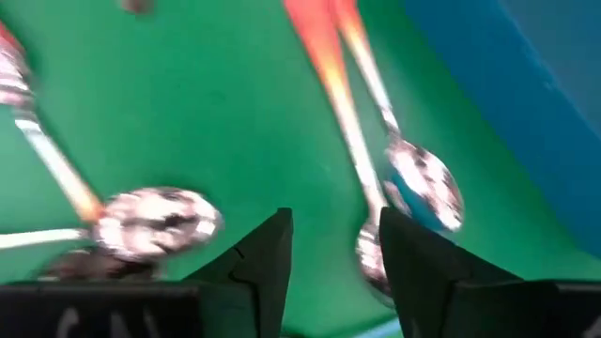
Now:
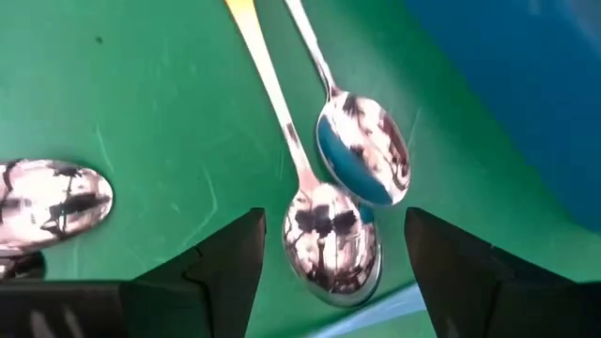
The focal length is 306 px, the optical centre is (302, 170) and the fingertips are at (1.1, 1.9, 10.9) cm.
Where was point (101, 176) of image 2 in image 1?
[207, 201]
